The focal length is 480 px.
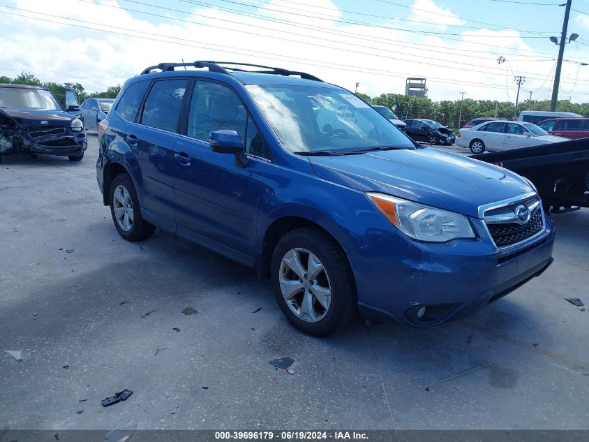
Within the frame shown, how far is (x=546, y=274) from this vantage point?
5006 mm

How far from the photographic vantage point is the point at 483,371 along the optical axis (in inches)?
123

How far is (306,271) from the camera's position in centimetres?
336

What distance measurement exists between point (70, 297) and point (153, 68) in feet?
8.85

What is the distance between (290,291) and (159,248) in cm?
247

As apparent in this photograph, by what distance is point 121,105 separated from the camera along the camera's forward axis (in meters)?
5.49

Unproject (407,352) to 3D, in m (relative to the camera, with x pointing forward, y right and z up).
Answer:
(3.34, 0.79, -0.92)

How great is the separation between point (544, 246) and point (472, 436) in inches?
62.5

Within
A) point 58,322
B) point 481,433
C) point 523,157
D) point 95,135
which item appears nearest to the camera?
point 481,433

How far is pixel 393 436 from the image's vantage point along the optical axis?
2.49 m

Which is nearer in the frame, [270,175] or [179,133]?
[270,175]

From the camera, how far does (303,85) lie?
438cm

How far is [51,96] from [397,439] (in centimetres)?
1290

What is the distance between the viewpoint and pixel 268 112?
377cm

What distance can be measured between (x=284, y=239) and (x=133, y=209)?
253cm

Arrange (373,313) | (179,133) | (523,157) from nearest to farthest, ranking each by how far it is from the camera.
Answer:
(373,313), (179,133), (523,157)

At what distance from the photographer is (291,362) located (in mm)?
3145

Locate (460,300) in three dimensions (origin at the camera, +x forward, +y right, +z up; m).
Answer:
(2.86, 0.99, -0.48)

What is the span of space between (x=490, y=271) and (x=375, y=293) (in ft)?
2.33

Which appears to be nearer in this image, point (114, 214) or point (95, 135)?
point (114, 214)

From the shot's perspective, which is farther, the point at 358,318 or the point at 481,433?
the point at 358,318

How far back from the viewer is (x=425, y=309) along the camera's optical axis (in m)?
2.92

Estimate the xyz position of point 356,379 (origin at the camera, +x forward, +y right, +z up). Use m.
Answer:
(2.98, 0.39, -0.99)
